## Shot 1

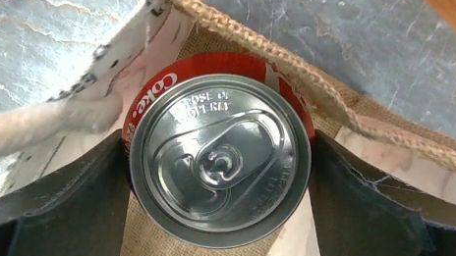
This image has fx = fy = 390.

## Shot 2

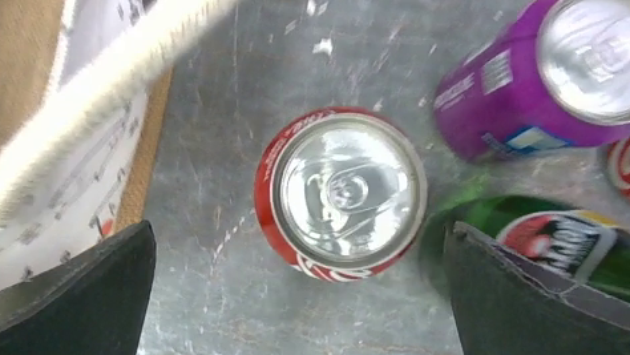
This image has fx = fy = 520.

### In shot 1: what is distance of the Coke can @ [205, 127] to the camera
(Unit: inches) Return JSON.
{"estimate_in": 4.5}

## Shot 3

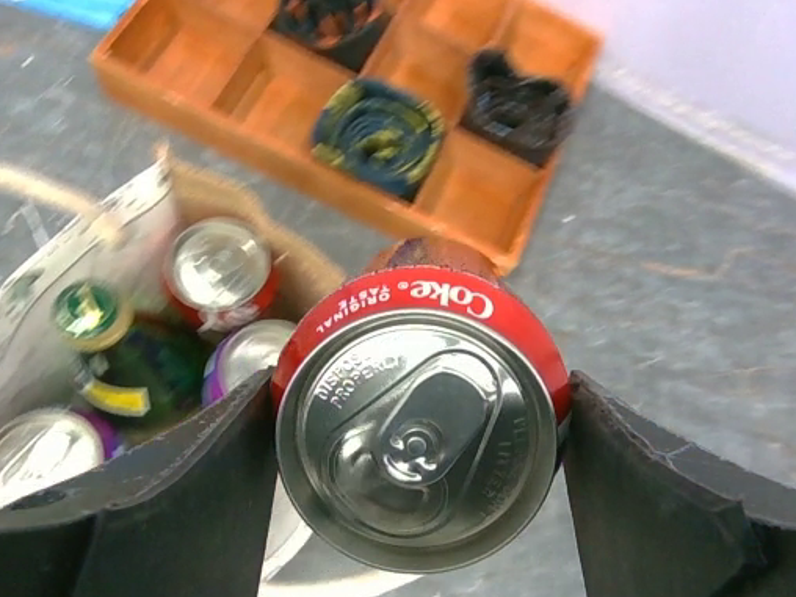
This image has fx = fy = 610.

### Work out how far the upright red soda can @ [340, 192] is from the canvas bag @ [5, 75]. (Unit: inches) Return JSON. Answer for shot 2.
{"estimate_in": 8.4}

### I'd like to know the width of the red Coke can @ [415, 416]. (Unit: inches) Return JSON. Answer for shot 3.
{"estimate_in": 2.4}

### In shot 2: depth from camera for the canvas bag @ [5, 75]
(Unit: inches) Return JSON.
{"estimate_in": 11.1}

